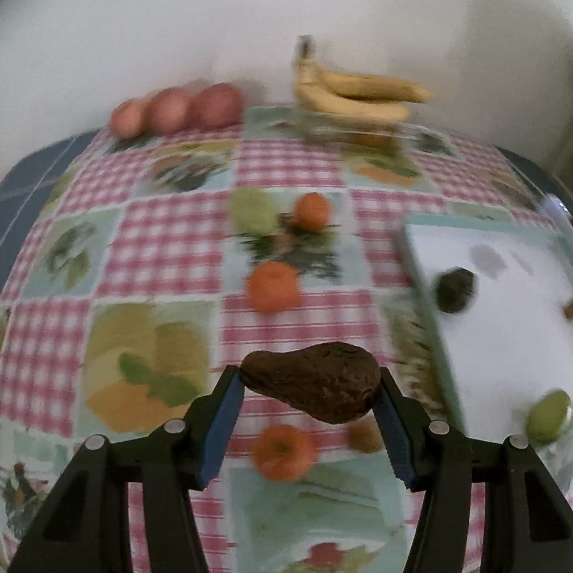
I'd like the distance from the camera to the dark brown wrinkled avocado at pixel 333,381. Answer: 4.0 inches
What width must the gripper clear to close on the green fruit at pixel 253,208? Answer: 1.7 inches
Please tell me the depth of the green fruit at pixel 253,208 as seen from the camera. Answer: 9.1 inches
